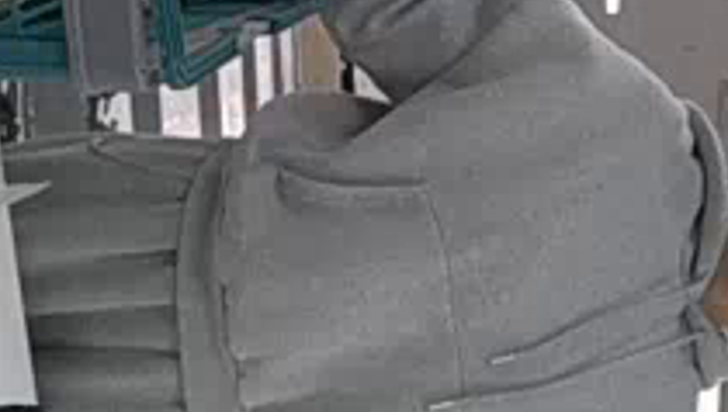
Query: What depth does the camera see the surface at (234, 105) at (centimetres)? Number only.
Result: 432.4
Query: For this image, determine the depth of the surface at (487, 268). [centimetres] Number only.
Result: 65.0
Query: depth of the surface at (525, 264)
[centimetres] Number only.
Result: 65.9
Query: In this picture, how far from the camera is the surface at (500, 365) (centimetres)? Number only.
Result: 66.7
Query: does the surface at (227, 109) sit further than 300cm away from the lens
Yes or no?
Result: yes
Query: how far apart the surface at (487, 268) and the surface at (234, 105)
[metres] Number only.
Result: 3.827
